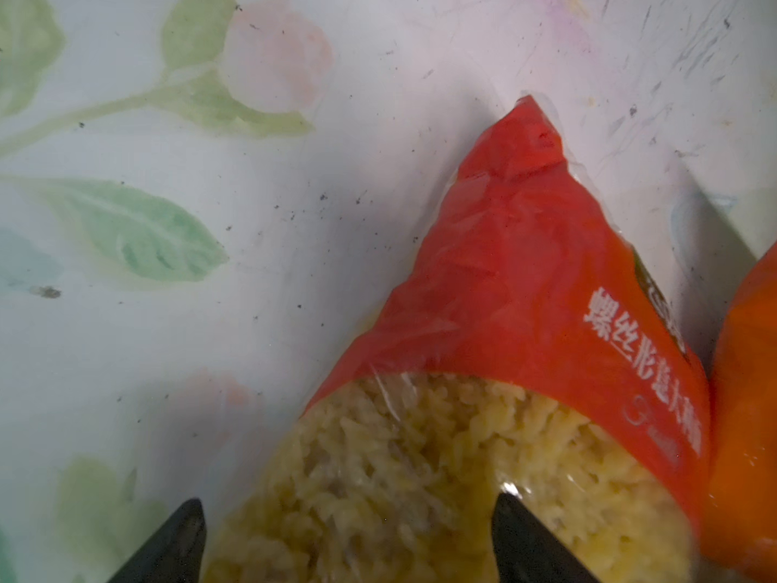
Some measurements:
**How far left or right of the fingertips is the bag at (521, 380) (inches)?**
About 1.7 in right, I think.

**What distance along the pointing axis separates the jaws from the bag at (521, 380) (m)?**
0.009 m along the approach axis.

